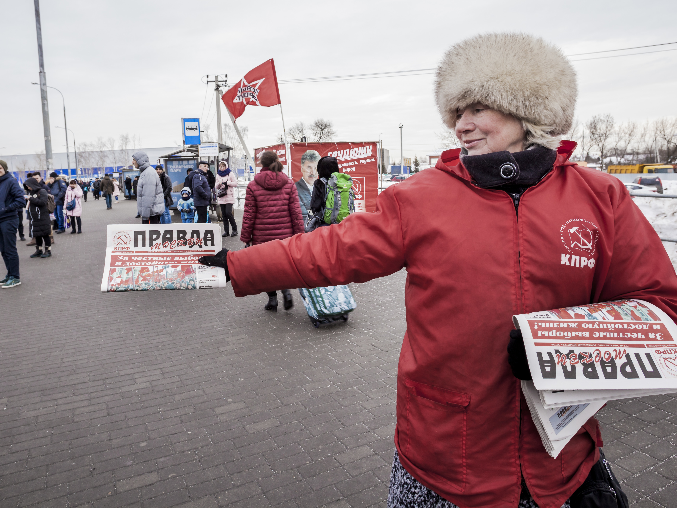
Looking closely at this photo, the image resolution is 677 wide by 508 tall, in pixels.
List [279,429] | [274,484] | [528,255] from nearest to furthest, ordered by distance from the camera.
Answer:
[528,255]
[274,484]
[279,429]

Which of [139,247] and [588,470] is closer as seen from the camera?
[588,470]

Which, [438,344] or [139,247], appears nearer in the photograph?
[438,344]

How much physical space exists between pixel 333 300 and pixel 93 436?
2.98 m

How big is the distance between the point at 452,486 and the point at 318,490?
167 centimetres

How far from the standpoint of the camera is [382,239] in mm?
1561

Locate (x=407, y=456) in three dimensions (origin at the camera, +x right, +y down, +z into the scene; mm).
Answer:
(231, 676, 1625)

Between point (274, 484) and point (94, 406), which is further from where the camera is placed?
point (94, 406)

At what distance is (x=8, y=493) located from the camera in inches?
116

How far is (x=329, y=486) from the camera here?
2.97 metres

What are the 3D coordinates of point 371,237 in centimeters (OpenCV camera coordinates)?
(10, -5, 156)

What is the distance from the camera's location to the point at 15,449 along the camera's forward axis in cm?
342

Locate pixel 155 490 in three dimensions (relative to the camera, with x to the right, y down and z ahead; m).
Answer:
(-1.13, 1.45, 2.96)

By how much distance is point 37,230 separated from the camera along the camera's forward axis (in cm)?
1094

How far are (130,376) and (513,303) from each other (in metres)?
4.22

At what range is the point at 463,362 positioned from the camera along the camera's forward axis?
4.81 feet

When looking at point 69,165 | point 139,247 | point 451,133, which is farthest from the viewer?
point 69,165

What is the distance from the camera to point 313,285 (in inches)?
63.4

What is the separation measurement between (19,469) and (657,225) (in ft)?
27.9

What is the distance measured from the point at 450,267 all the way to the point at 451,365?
301mm

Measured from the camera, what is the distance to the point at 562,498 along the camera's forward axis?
58.8 inches

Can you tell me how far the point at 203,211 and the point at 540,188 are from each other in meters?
12.0

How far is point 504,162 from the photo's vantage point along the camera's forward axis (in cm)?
145
